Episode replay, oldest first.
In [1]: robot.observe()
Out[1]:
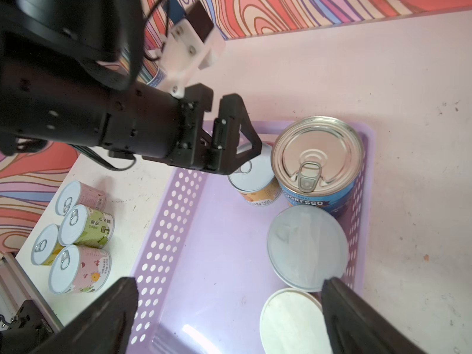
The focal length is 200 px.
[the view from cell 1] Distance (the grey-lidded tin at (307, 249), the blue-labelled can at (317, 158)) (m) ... 0.084
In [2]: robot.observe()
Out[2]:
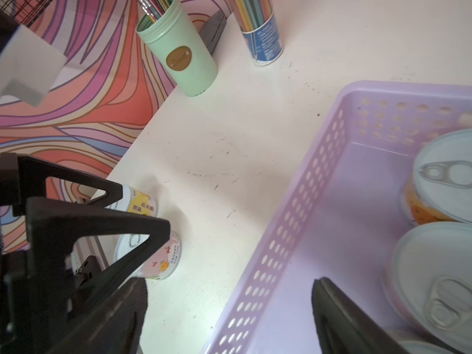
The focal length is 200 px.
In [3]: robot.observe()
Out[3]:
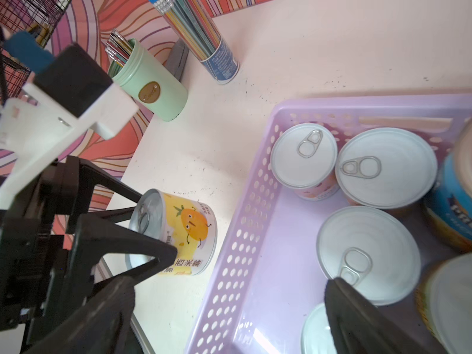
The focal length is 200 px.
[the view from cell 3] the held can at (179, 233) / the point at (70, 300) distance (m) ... 0.084
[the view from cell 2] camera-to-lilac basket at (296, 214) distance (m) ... 0.210
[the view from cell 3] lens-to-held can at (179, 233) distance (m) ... 0.184
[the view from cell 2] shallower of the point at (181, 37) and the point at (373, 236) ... point at (373, 236)
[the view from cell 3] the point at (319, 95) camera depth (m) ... 0.325
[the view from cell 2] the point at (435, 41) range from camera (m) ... 0.278
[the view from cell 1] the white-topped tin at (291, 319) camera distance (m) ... 0.189
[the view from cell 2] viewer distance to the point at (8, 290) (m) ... 0.089
